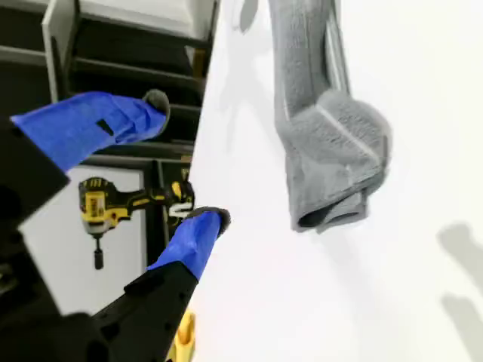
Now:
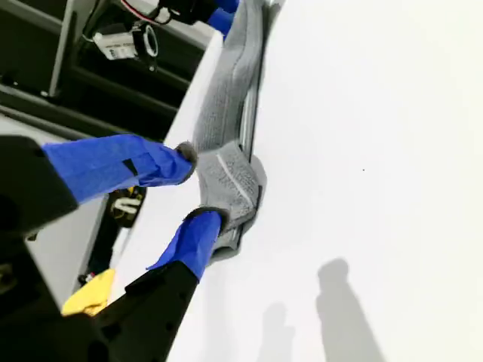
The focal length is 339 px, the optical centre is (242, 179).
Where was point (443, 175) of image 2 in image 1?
out of view
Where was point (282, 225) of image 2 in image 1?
[442, 172]
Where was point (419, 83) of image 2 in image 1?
out of view
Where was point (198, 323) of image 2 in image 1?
[345, 305]
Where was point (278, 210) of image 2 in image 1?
[425, 157]
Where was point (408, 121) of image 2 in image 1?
out of view
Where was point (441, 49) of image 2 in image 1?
out of view
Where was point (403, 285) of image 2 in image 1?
out of view
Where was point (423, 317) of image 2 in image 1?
out of view
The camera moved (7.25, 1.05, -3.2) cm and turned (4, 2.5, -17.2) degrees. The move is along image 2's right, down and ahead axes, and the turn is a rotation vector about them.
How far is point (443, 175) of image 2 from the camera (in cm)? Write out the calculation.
Match in image 1: out of view, so can't triangulate
Depth by eye: about 13.6 cm
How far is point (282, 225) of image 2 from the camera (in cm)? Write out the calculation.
Match in image 1: (442, 172)
Lens distortion: small
Without the rotation = (442, 172) rotated by (-4, -2.5, 17.2) degrees = (414, 252)
Disparity in x = 414 - 282 = 132 px
Pixels from centre = 414 - 242 = 172 px
Depth = (focal length * move right - pixels from centre * move ahead) / disparity = (339 * 7.25 - 172 * (-3.2)) / 132 = (2457.75 - (-550.4)) / 132 = 3008.15 / 132 = 22.8 cm
